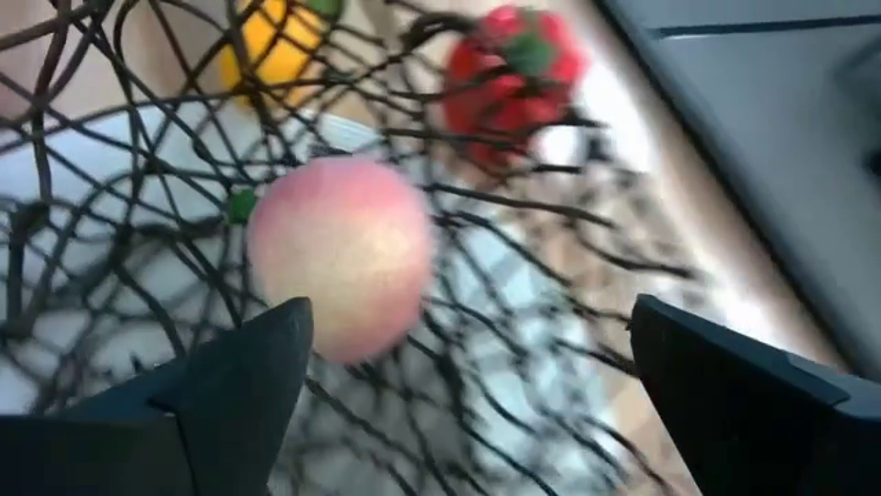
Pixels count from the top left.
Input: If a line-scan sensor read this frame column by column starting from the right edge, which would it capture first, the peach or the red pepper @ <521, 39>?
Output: The red pepper.
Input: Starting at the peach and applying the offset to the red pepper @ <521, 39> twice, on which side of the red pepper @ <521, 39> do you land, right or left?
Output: Right.
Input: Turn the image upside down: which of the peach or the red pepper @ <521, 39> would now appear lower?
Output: The red pepper.
